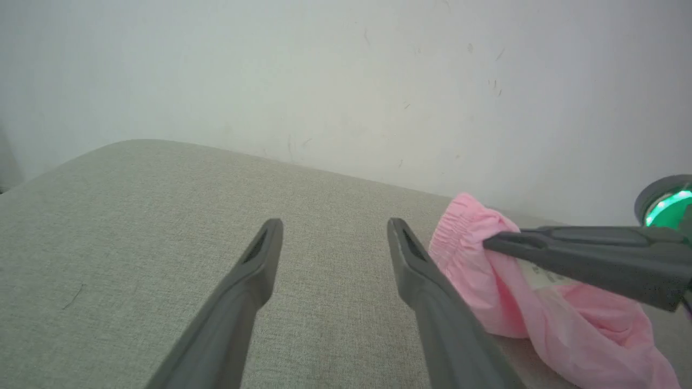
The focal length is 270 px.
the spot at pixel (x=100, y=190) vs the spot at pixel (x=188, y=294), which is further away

The spot at pixel (x=100, y=190).

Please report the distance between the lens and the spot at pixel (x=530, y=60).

51.6 cm.

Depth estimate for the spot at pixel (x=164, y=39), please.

51.7 cm.

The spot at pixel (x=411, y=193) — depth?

46.6 cm.

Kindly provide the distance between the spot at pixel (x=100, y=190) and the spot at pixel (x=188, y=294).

20.4 cm.

